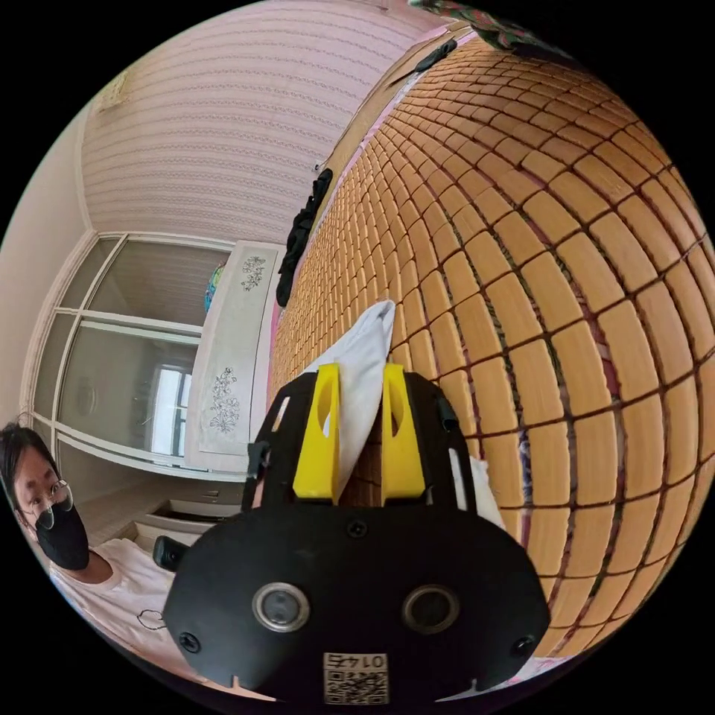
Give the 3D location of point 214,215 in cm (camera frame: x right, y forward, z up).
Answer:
(-140.1, 142.3, 143.4)

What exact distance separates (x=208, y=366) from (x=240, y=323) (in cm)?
44.5

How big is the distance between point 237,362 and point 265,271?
937 mm

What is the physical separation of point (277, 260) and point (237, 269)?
415 millimetres

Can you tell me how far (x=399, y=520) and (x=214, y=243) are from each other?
260.2cm

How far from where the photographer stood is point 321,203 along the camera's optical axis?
83.2cm

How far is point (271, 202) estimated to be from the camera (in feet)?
4.809

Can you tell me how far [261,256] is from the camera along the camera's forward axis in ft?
5.966

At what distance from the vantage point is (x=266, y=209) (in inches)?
60.04

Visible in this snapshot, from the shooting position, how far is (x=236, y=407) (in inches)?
53.48

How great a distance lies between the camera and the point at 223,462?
1207 millimetres

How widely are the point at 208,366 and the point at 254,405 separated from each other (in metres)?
0.474

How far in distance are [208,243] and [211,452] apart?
2.027 metres

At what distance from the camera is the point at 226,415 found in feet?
4.293

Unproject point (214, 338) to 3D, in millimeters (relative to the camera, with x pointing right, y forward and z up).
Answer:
(-1167, 1434, 204)

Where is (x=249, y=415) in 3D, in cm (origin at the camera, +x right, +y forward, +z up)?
(-80.7, 137.7, -37.8)

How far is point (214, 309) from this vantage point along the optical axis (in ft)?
4.913

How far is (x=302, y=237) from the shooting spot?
3.114 feet
